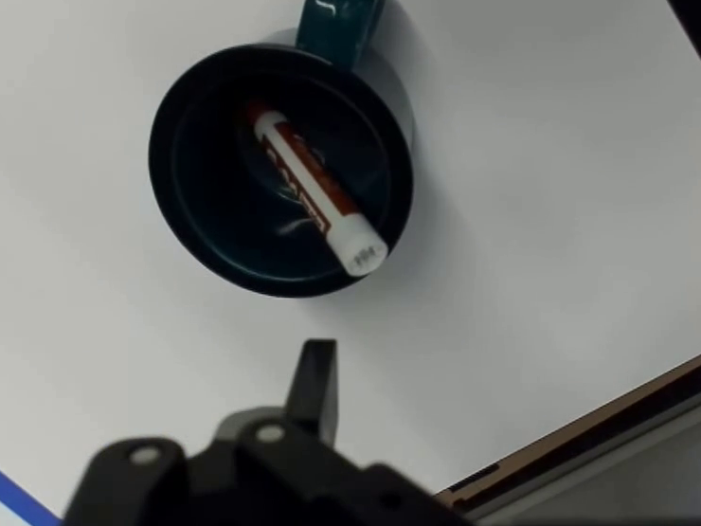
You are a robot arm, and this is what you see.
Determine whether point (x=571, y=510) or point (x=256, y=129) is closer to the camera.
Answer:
Point (x=256, y=129) is closer to the camera.
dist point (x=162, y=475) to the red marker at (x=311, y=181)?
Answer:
Estimated: 19.3 cm.
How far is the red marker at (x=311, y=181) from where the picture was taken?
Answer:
28.4 cm or so.
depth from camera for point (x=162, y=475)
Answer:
It's 10.3 cm away.
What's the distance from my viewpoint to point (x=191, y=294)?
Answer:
It's 40.7 cm away.
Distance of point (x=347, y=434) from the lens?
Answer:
Depth: 43.7 cm.
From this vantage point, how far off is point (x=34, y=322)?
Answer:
It's roughly 43.0 cm from the lens.
